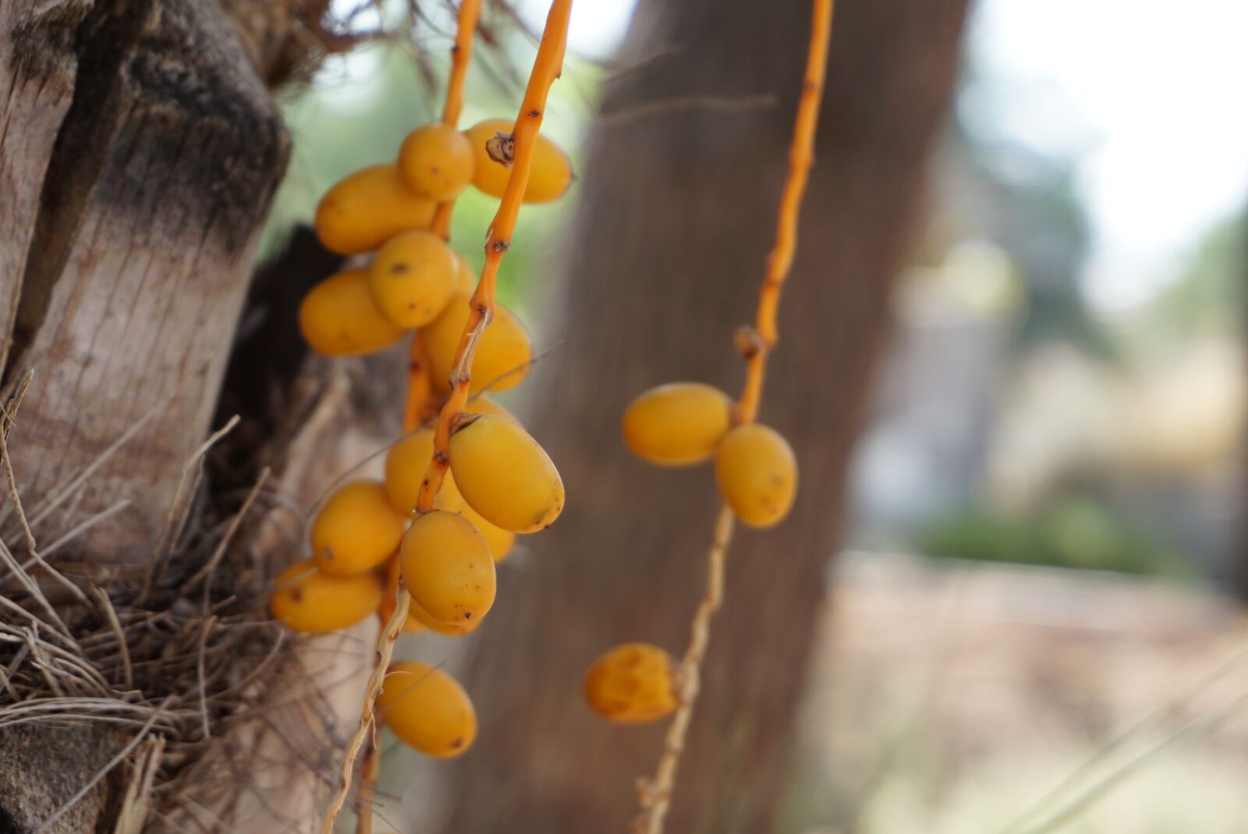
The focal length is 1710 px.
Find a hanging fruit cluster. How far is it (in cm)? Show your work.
Position in the image: (742, 492)
Endpoints: (625, 721), (753, 331)
Span in the image = sqrt((753 - 625)**2 + (721 - 331)**2) = 410 px
Physical span ~ 9.5 cm
Depth = focal length * physical span / span in the image = 1710 * 9.5 / 410 = 39.6 cm
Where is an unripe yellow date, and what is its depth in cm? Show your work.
Position in the image: (370, 210)
Endpoints: (316, 226), (430, 200)
Span in the image = sqrt((430 - 316)**2 + (226 - 200)**2) = 117 px
Physical span ~ 2.7 cm
Depth = focal length * physical span / span in the image = 1710 * 2.7 / 117 = 39.5 cm
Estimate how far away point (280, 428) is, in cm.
48.6
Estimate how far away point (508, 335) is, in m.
0.371
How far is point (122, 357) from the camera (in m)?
0.414
